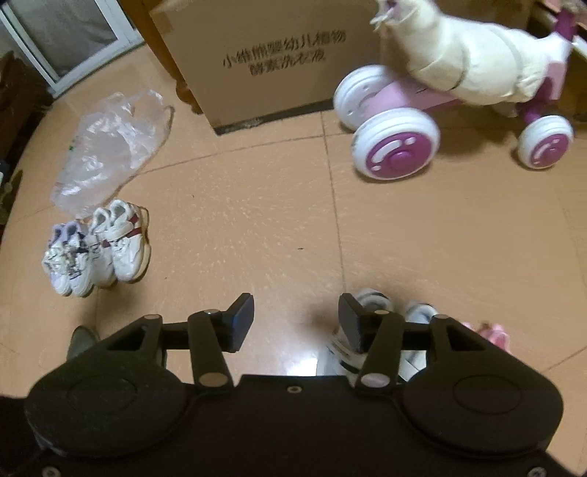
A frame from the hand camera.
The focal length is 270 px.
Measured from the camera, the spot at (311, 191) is 44.2 centimeters away.
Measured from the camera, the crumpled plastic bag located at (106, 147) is 49.1 centimeters away.
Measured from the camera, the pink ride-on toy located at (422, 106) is 32.4 centimeters away.
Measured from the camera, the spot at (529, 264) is 32.6 centimeters away.
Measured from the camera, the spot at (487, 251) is 35.1 centimeters away.
